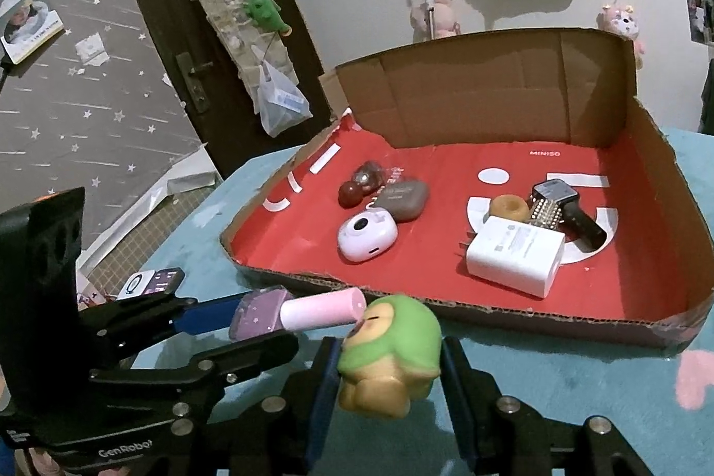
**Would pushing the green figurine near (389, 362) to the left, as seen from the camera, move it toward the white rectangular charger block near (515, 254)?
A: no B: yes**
A: no

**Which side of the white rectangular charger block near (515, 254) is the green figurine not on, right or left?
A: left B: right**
B: right

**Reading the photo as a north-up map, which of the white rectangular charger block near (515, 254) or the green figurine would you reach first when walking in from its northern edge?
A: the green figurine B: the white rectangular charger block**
B: the white rectangular charger block

